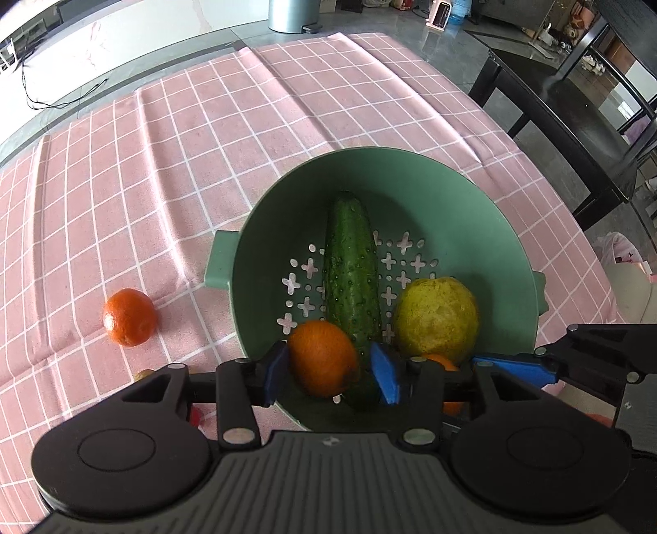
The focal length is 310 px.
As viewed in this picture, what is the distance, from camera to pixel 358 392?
0.183 meters

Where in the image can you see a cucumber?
(353,270)

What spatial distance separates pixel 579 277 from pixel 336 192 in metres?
0.320

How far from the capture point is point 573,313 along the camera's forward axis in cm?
26.7

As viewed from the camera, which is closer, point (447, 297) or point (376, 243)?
point (447, 297)

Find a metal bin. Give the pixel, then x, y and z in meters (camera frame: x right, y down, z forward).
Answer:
(287, 16), at (-0.196, -1.180, 1.024)

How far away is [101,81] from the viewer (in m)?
0.889

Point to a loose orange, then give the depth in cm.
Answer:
(129, 316), 17.9 cm

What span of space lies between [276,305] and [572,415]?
0.634 feet

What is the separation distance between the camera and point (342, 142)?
30.6 cm

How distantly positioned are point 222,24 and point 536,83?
1.416m

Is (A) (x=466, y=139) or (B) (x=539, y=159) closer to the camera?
(A) (x=466, y=139)

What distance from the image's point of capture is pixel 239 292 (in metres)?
0.157

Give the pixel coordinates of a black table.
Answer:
(575, 123)

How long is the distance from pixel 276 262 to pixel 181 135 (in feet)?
0.695

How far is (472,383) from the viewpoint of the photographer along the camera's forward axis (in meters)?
0.086

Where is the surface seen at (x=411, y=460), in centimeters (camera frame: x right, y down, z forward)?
(1.6, 3.7, 5.2)

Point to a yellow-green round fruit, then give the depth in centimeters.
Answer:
(437, 318), 18.4 centimeters

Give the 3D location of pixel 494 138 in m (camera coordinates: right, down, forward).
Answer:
(0.229, -0.189, 0.353)

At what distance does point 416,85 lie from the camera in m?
0.376

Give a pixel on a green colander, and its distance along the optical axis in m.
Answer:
(411, 180), 0.221 m

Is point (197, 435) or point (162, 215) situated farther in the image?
point (162, 215)

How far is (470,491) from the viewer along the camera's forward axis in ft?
0.137
